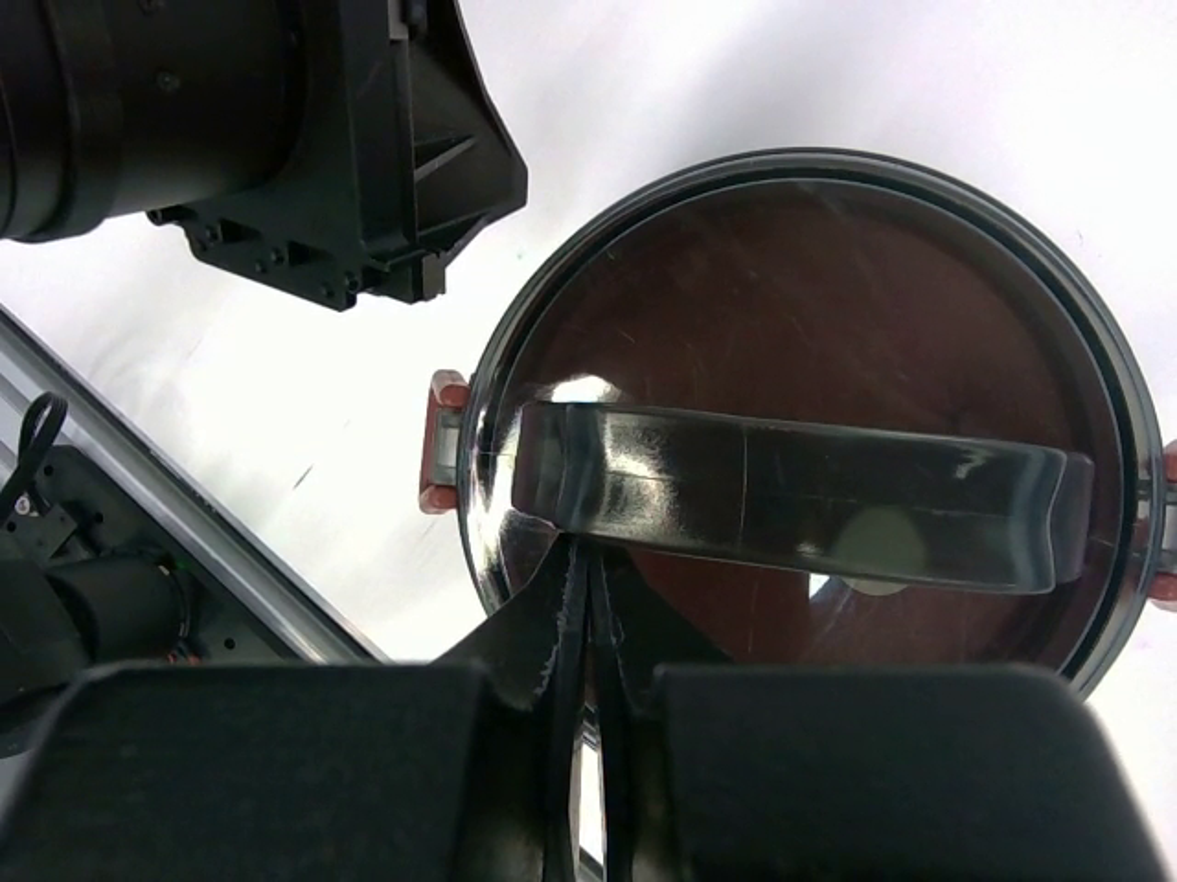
Input: Teleop here, how wide is the arched handle so I can set the jaws, in m?
Output: 0.022
Input: What's the real length of the arched handle, longest dimension, in m?
Output: 0.096
